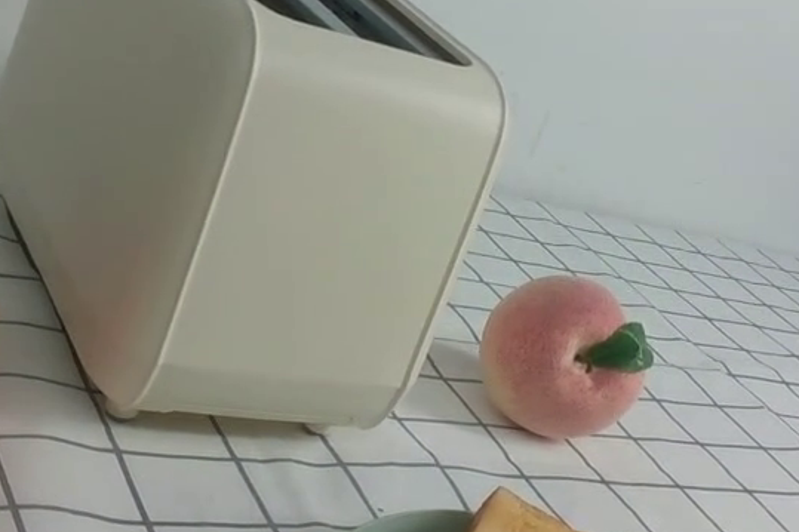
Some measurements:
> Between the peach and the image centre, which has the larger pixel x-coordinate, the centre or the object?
the object
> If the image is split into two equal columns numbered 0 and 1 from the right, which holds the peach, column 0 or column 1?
column 0
